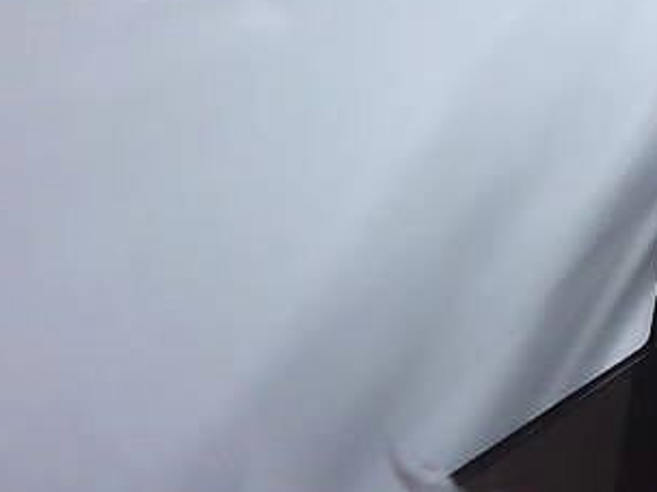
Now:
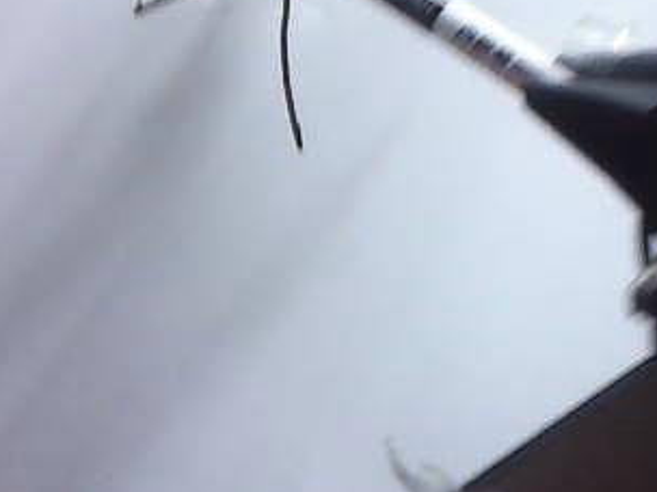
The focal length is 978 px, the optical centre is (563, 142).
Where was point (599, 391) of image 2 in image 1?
[549, 397]
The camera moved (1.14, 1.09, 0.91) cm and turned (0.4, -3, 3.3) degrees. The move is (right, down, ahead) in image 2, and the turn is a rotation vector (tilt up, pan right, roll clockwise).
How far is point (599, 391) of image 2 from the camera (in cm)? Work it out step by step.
Match in image 1: (549, 397)
Lens distortion: small
Without the rotation = (549, 397) rotated by (-0.4, 3, -3.3) degrees = (615, 403)
Parallax in x = 615 − 599 = 16 px
Pixels from centre = 615 − 563 = 52 px
Depth = (focal length × move right − pixels from centre × move ahead) / parallax = (978 × 1.14 − 52 × 0.91) / 16 = (1114.92 − 47.32) / 16 = 1067.6 / 16 = 66.7 cm
